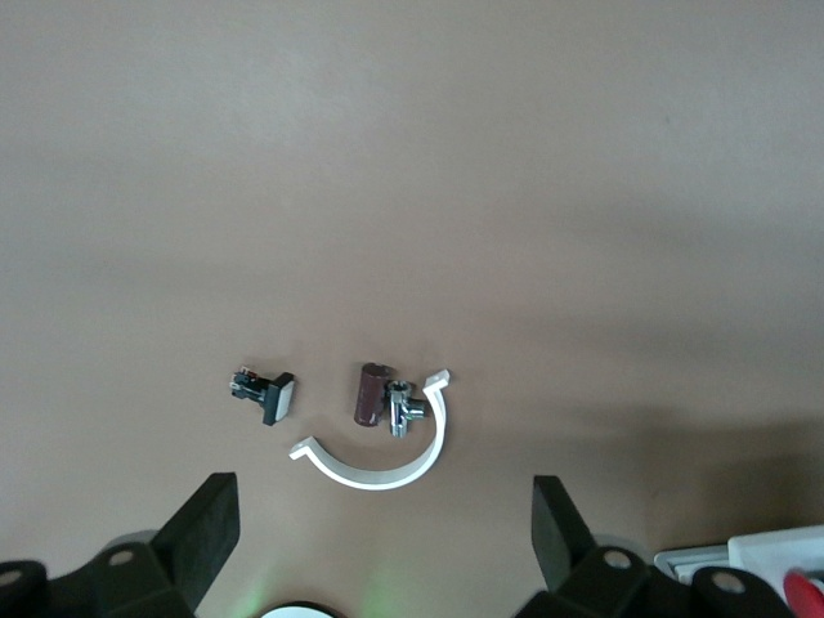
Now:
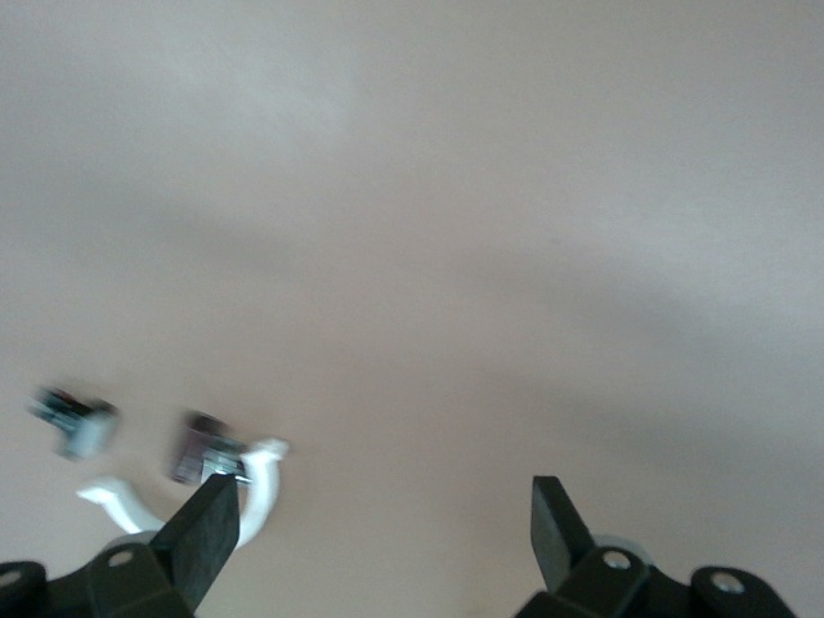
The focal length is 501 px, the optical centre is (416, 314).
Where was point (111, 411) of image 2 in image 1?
[292, 379]
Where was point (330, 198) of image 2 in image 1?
[451, 139]
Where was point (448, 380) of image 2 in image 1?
[590, 281]
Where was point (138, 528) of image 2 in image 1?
[337, 475]
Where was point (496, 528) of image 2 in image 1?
[659, 412]
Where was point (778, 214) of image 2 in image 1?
out of view
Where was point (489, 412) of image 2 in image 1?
[634, 303]
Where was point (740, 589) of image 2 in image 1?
on the gripper
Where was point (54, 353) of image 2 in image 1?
[236, 338]
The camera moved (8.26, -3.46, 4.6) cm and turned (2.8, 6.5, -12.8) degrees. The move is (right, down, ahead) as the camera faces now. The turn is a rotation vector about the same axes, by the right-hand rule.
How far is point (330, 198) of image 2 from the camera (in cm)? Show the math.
Match in image 1: (451, 139)
Lens distortion: small
With the camera's turn undone = (451, 139) rotated by (-2.8, -6.5, 12.8) degrees = (429, 172)
Parallax in x = 429 - 330 = 99 px
Pixels from centre = 429 - 416 = 13 px
Depth = (focal length × move right - pixels from centre × move ahead) / parallax = (501 × 8.26 - 13 × 4.6) / 99 = (4138.26 - 59.8) / 99 = 4078.46 / 99 = 41.2 cm
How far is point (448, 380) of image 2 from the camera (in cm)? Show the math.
Match in image 1: (590, 281)
Lens distortion: small
With the camera's turn undone = (590, 281) rotated by (-2.8, -6.5, 12.8) degrees = (529, 338)
Parallax in x = 529 - 448 = 81 px
Pixels from centre = 529 - 416 = 113 px
Depth = (focal length × move right - pixels from centre × move ahead) / parallax = (501 × 8.26 - 113 × 4.6) / 81 = (4138.26 - 519.8) / 81 = 3618.46 / 81 = 44.7 cm
